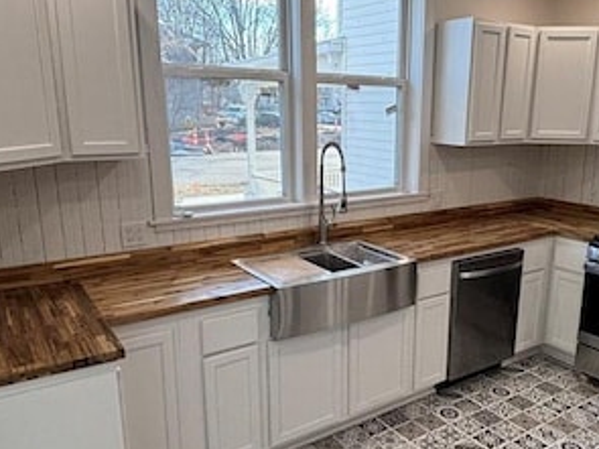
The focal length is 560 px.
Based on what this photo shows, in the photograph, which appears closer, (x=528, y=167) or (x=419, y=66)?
(x=419, y=66)

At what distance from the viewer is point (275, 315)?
8.17ft

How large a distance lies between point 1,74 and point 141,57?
742mm

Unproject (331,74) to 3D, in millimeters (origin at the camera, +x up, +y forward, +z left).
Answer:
(875, 3282, -215)

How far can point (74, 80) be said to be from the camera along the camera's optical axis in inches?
90.2

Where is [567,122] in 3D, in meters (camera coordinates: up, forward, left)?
(0.69, 3.61, -1.84)

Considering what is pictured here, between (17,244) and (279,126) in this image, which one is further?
(279,126)

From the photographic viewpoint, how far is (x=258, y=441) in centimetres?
260

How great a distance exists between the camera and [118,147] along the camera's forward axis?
7.96 ft

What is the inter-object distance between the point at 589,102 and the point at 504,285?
1387 millimetres

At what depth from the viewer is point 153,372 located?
2.29 meters

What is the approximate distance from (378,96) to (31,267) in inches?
85.5

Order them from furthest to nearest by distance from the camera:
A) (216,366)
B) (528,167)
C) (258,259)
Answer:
(528,167) → (258,259) → (216,366)

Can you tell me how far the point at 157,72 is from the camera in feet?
8.83

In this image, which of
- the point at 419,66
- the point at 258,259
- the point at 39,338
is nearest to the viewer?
the point at 39,338

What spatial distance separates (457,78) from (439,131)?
13.9 inches

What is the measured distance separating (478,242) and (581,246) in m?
0.75

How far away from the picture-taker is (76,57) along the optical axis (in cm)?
229

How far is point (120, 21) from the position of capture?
237 cm

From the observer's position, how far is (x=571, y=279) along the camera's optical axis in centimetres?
341

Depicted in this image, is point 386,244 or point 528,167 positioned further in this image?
point 528,167

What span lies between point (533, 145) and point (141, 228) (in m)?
2.97

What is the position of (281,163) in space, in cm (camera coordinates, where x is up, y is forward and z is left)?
(34, 322, 8)
